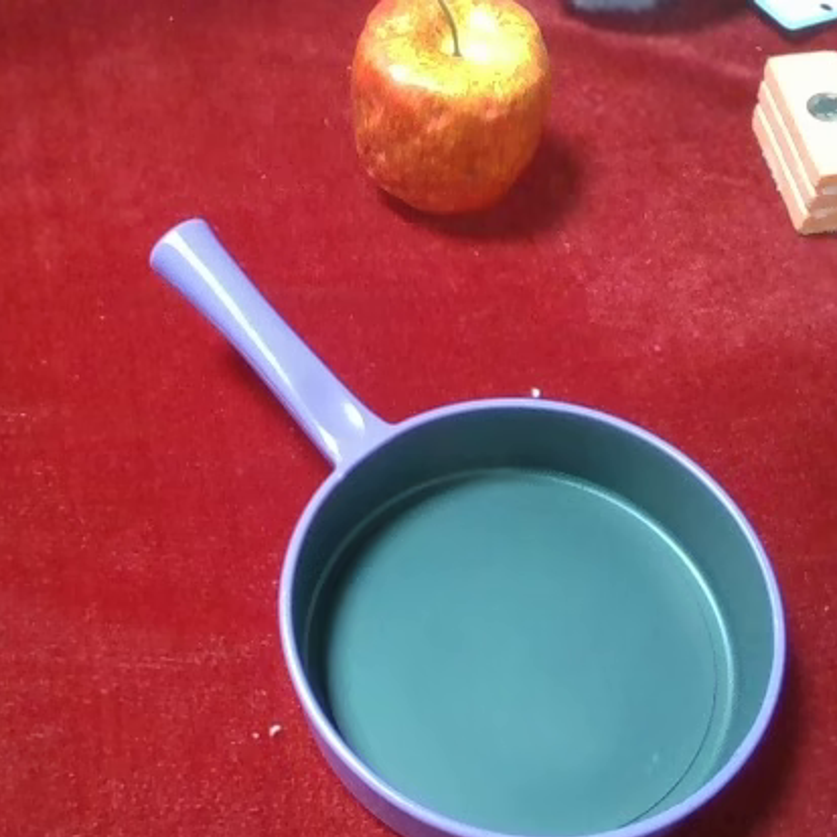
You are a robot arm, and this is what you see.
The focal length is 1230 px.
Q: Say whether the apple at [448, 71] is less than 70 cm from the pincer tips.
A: Yes.
